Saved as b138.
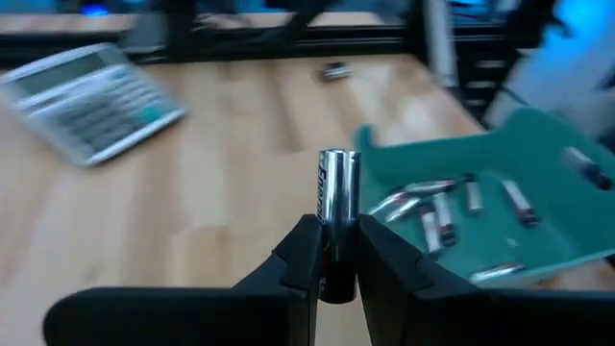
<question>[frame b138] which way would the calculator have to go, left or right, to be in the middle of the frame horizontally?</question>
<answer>right</answer>
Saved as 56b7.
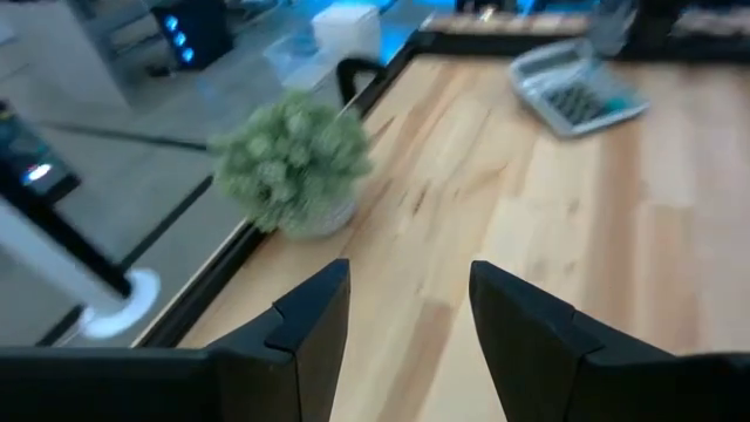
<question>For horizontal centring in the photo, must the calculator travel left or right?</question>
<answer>left</answer>
